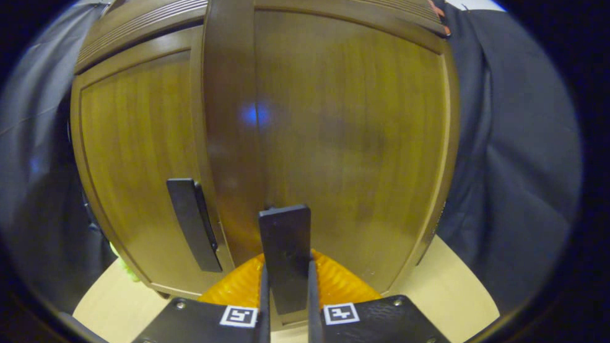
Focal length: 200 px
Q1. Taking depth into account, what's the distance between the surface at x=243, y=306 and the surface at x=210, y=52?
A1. around 0.172m

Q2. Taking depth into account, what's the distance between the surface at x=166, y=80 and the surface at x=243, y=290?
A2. around 0.164m

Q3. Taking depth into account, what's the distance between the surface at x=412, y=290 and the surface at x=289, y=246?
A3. around 0.421m

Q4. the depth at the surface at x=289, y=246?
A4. around 0.117m

